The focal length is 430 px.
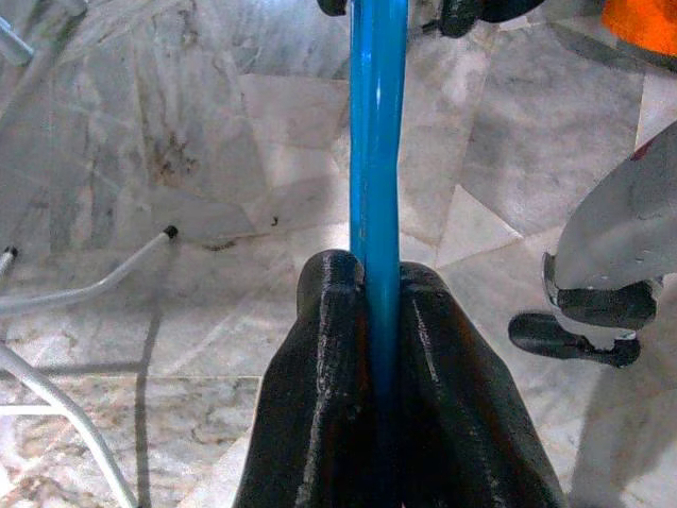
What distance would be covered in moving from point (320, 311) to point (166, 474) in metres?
0.87

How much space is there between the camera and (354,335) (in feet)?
0.22

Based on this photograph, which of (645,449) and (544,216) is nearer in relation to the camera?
(645,449)

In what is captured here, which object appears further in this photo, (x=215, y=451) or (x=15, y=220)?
(x=15, y=220)

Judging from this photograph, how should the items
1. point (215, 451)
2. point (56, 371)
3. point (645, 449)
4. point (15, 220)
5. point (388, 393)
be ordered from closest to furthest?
1. point (388, 393)
2. point (645, 449)
3. point (215, 451)
4. point (56, 371)
5. point (15, 220)

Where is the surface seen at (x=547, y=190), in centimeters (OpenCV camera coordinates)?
(39.2, -11.8, 80.6)

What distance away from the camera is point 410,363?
67 mm

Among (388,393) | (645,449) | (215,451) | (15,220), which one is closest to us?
(388,393)

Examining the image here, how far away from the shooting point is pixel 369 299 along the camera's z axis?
76mm

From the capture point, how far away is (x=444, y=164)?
2.885ft

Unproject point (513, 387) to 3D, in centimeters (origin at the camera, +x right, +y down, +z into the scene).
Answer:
(2.6, 2.0, 6.5)

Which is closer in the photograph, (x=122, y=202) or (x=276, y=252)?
(x=276, y=252)

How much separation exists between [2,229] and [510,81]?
1301 millimetres

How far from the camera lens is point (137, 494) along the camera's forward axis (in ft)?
2.58

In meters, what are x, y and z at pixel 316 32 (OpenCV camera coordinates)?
(-0.056, -0.570, 1.115)

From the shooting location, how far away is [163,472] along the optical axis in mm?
789

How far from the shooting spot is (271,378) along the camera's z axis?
63 millimetres

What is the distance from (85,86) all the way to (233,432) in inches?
43.67

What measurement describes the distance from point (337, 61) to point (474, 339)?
110.3cm

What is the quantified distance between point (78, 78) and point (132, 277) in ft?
2.48

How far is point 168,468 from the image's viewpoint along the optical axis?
0.79m

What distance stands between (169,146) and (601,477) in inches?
43.53

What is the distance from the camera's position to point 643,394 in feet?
2.12
